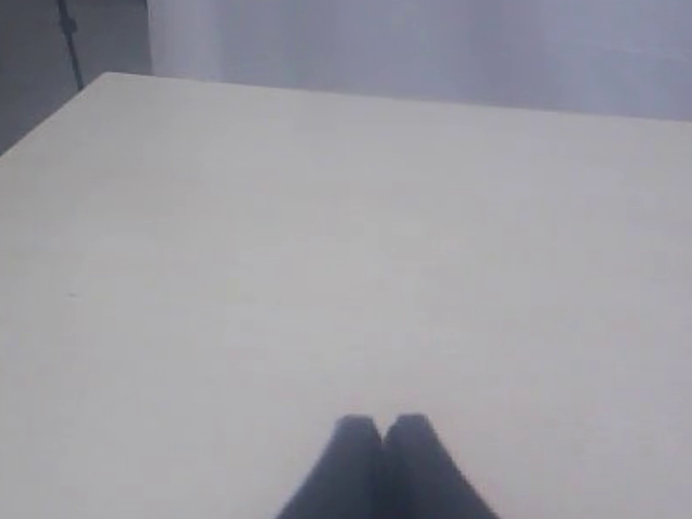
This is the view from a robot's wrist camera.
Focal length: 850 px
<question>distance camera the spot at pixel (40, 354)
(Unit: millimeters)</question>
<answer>421 millimeters.</answer>
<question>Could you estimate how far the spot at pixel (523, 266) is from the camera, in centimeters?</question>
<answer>47.9 centimeters.</answer>
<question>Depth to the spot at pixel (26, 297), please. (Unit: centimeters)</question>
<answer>46.0 centimeters.</answer>
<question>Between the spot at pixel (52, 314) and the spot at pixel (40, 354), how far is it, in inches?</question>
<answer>1.2 inches.</answer>
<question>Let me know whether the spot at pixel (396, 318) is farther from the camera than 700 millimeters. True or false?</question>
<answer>False.</answer>
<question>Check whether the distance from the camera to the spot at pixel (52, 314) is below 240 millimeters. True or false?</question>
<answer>False.</answer>
